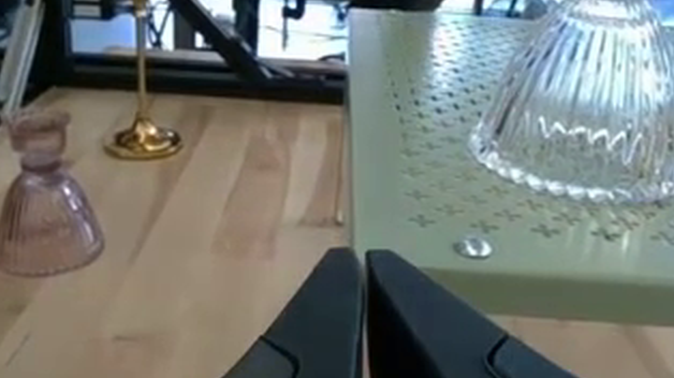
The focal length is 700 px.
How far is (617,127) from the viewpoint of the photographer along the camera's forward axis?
0.693 ft

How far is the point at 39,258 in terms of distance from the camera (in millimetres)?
426

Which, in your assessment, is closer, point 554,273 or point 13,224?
point 554,273

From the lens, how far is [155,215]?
509 mm

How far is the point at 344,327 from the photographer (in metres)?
0.08

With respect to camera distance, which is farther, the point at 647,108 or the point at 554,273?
the point at 647,108

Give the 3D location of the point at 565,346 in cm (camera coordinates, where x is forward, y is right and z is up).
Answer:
(39.8, 12.8, -8.8)

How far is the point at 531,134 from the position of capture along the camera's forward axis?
22.1 centimetres

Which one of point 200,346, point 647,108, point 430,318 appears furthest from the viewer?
point 200,346

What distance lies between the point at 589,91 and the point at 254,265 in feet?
0.94

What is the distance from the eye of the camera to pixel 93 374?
35.0 cm

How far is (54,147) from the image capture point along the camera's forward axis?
0.42 meters

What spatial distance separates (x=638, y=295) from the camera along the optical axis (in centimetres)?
16.7

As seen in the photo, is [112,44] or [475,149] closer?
[475,149]

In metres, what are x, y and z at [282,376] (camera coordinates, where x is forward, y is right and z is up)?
(0.067, -0.005, -0.018)

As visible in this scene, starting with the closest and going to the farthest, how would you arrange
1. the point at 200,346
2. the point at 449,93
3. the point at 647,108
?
the point at 647,108
the point at 449,93
the point at 200,346

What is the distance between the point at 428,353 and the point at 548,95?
0.16m

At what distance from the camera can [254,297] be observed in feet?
1.39

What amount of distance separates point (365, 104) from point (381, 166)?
0.06 meters

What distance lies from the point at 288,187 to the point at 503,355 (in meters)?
0.50

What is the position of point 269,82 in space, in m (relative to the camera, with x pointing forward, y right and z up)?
(0.775, -0.076, 0.119)

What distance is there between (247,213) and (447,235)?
0.36 meters

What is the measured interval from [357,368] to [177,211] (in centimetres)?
46.1
